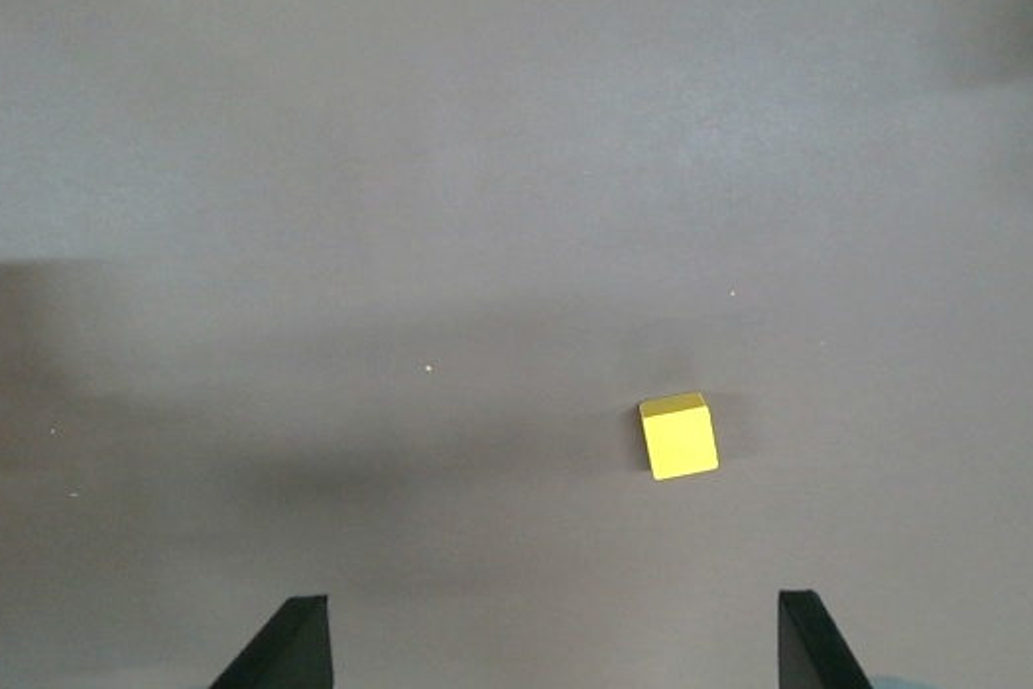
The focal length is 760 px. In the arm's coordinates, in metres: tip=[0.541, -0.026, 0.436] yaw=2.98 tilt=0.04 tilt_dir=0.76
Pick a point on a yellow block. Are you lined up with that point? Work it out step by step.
Yellow block: at (675, 424)
Spot straight below the gripper: (599, 323)
Gap right in the image ≈ 0.058 m
Gap up in the image ≈ -0.069 m
Image right, in the arm's axes = (cos(yaw), sin(yaw)) = (cos(2.98), sin(2.98)) = (-0.987, 0.161)
Image up, in the arm's axes = (-sin(yaw), cos(yaw)) = (-0.161, -0.987)
Move = gap right × image right + gap up × image up = 0.058 × (-0.987, 0.161) + (-0.069) × (-0.161, -0.987) = (-0.046, 0.077) m
Target = tip + move = (0.541, -0.026) + (-0.046, 0.077) = (0.495, 0.051) m
Length of the move = √((-0.046)² + 0.077²) = 0.090 m
Lined up (within 0.02 m)? 0.090 ≥ 0.02, so no
